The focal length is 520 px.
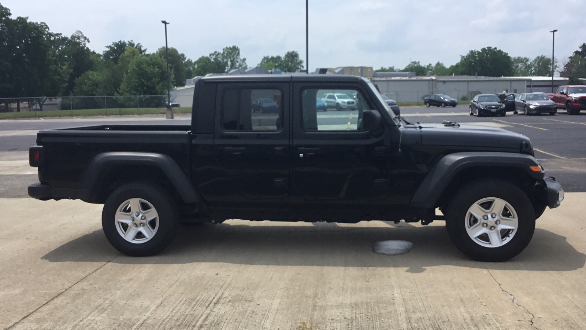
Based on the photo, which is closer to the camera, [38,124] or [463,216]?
[463,216]

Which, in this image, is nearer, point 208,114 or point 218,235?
point 208,114

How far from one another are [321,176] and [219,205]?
1169mm

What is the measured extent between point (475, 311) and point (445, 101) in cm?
5527

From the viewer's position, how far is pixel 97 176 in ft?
18.3

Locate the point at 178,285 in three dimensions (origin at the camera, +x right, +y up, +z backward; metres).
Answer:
(-1.06, -1.12, -4.82)

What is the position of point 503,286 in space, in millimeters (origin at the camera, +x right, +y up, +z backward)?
(1883, -1090, -4664)

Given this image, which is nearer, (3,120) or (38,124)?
(38,124)

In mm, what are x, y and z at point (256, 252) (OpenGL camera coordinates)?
(-407, -981, -5875)

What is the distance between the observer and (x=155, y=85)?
72.7 metres

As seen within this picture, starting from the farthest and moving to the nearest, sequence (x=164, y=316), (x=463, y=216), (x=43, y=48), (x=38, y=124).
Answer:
(x=43, y=48) > (x=38, y=124) > (x=463, y=216) > (x=164, y=316)

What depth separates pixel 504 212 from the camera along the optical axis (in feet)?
17.5

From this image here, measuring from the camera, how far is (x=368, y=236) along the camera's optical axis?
256 inches

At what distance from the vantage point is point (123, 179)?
19.2ft

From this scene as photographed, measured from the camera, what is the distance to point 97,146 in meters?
5.68

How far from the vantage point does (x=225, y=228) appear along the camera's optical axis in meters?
6.99

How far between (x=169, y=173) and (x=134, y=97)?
4764 cm

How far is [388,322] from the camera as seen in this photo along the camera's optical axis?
3.96m

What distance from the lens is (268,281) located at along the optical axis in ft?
16.1

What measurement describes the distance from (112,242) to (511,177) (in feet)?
14.1

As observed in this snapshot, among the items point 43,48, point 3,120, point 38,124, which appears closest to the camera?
point 38,124

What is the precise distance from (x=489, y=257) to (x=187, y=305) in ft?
9.97

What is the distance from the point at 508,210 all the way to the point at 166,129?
4.38 m
